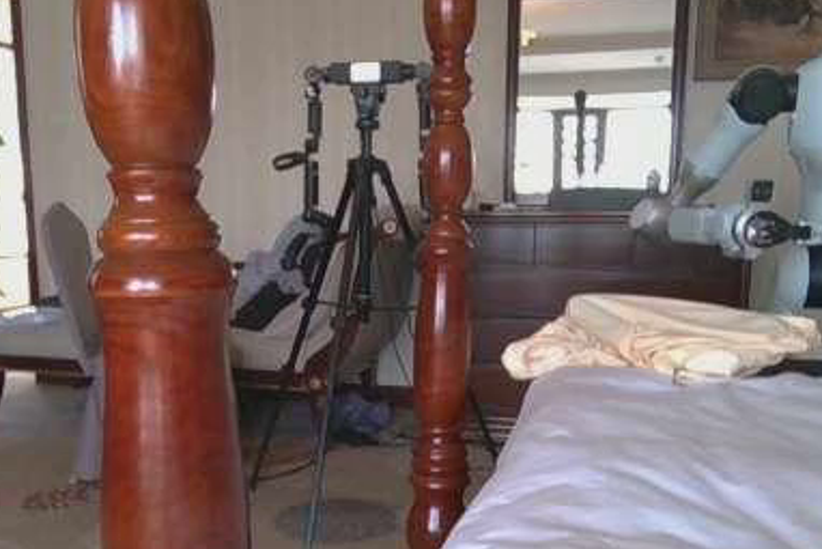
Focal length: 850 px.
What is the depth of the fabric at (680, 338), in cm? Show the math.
Actual size ≈ 47.2 cm
Edge pixels: (530, 336), (821, 340)
Size in pixels = √((821 - 530)² + (340 - 336)²) = 291 px
Distance from the camera = focal length · actual size / size in pixels = 850 · 47.2 / 291 = 137.9 cm
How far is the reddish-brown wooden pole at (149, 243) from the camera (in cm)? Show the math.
Actual size ≈ 6.8 cm
Edge pixels: (102, 246), (218, 240)
Size in pixels = √((218 - 102)² + (246 - 240)²) = 116 px
Distance from the camera = focal length · actual size / size in pixels = 850 · 6.8 / 116 = 49.8 cm
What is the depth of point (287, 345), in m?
3.222
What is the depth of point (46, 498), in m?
2.595
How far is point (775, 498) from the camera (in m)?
0.715
